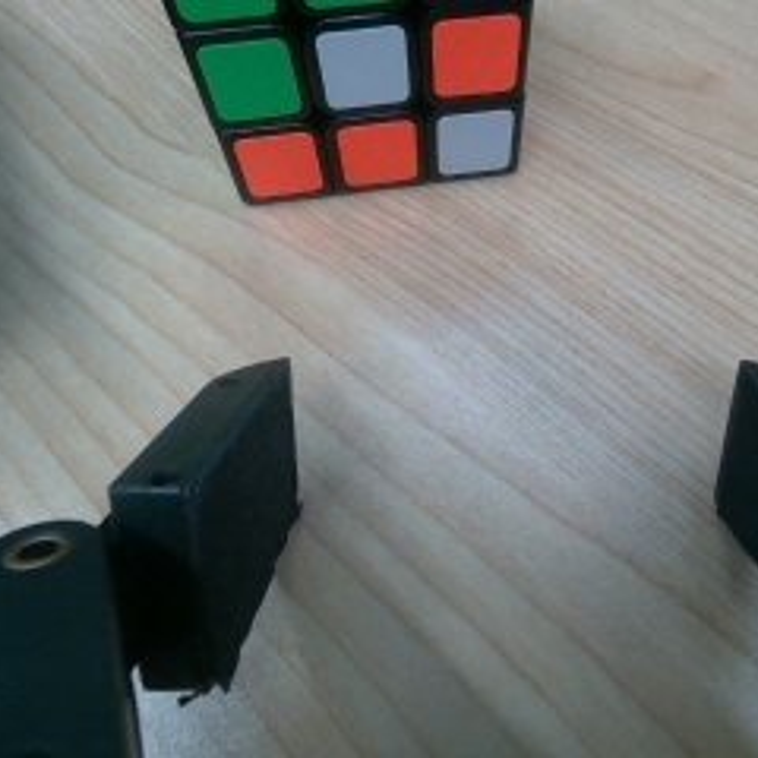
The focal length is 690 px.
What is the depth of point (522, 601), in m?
0.098
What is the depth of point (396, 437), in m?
0.111
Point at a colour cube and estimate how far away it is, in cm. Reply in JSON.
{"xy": [352, 86], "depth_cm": 11.4}
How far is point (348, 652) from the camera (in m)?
0.095
